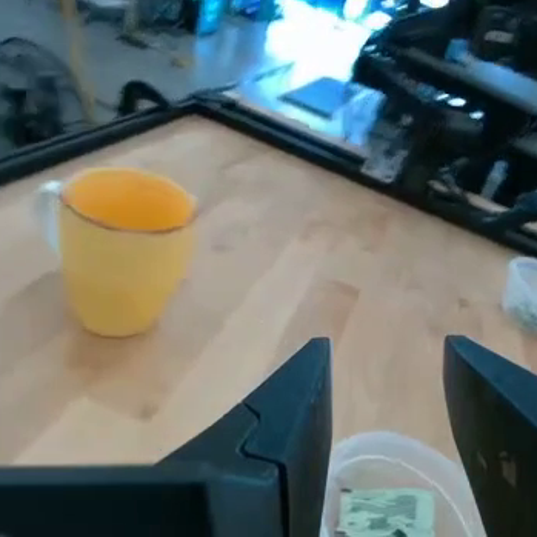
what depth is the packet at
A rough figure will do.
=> ~28 cm
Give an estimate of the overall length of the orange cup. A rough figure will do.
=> ~12 cm
